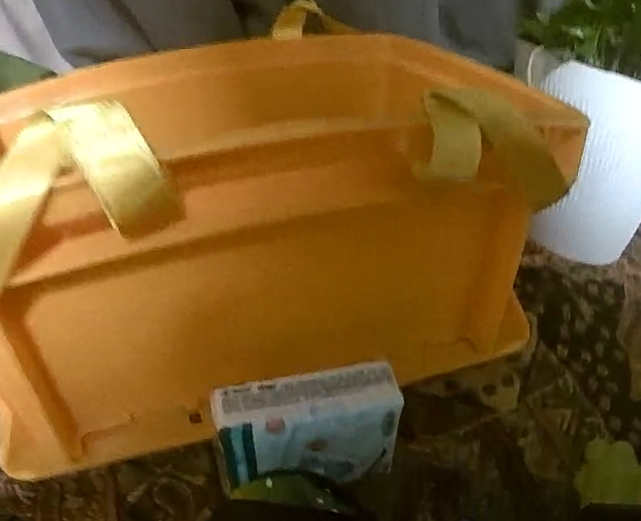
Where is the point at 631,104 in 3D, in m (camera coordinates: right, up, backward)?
(0.208, 0.114, -0.285)

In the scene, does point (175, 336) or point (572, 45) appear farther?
point (572, 45)

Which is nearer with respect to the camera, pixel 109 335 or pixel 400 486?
pixel 109 335

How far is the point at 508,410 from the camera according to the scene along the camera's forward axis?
0.248 meters

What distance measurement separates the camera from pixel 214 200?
0.165 meters

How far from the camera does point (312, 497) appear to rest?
0.146 metres

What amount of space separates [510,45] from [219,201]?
0.427 m

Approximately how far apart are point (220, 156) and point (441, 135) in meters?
0.074

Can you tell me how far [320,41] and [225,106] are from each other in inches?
3.10

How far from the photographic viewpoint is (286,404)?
18.3cm

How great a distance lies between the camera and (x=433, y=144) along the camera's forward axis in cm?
16.8

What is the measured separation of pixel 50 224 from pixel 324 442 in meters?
0.126

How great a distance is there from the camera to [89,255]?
151 millimetres

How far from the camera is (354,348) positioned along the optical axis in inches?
9.52

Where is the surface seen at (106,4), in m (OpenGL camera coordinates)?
(-0.165, 0.226, -0.365)

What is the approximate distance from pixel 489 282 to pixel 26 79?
30.8cm

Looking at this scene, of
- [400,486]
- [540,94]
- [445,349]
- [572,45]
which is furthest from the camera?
[572,45]

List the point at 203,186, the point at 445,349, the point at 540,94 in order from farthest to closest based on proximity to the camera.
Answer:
the point at 445,349, the point at 540,94, the point at 203,186

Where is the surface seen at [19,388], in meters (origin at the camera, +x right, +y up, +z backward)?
(-0.120, -0.047, -0.173)

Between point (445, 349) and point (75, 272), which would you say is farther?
point (445, 349)

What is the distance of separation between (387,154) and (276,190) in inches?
1.61

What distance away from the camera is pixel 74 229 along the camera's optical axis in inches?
5.71

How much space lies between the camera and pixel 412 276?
0.739 feet
